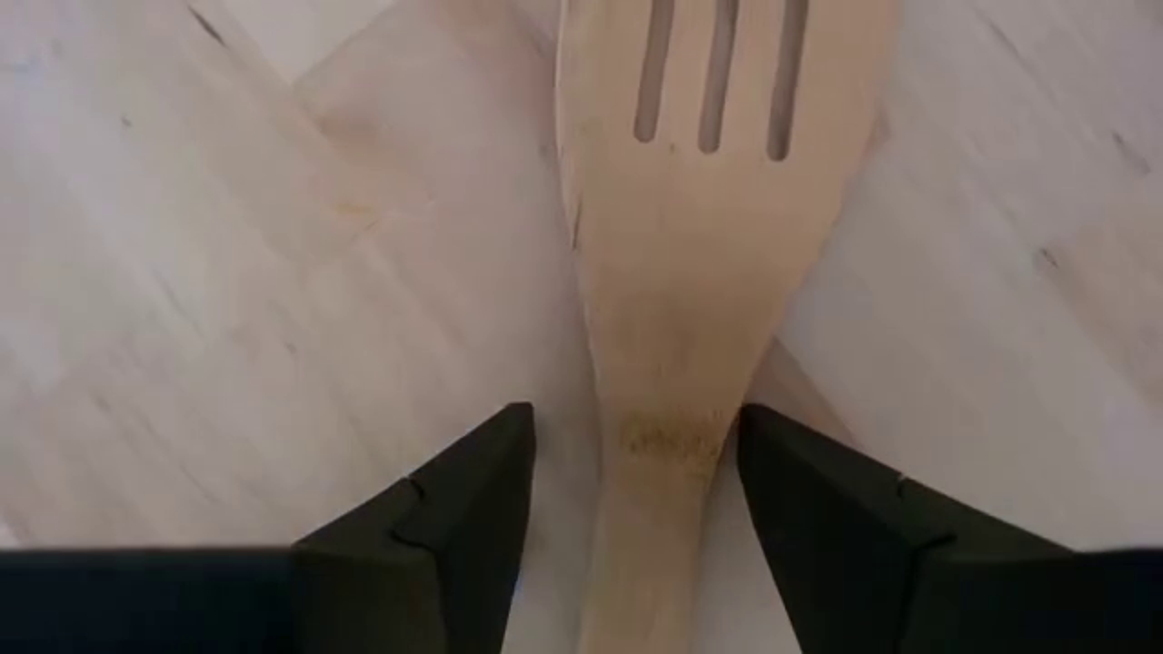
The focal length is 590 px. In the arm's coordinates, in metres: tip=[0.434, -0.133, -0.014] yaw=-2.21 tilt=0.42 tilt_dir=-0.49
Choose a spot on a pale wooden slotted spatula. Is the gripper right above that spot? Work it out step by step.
Pale wooden slotted spatula: at (700, 237)
Going straight down, the gripper lands at: (640, 435)
Offset right in the picture ≈ 0.010 m
Offset up in the picture ≈ 0.034 m
Picture right, in the arm's axes = (cos(yaw), sin(yaw)) = (cos(-2.21), sin(-2.21)) = (-0.597, -0.803)
Picture up, in the arm's axes = (-sin(yaw), cos(yaw)) = (0.803, -0.597)
Move = offset right × picture right + offset up × picture up = 0.010 × (-0.597, -0.803) + 0.034 × (0.803, -0.597) = (0.021, -0.028) m
New position = tip + move = (0.434, -0.133) + (0.021, -0.028) = (0.455, -0.161) m
Length of the move = √(0.021² + (-0.028)²) = 0.035 m
Lined up (within 0.02 m)? 0.035 ≥ 0.02, so no
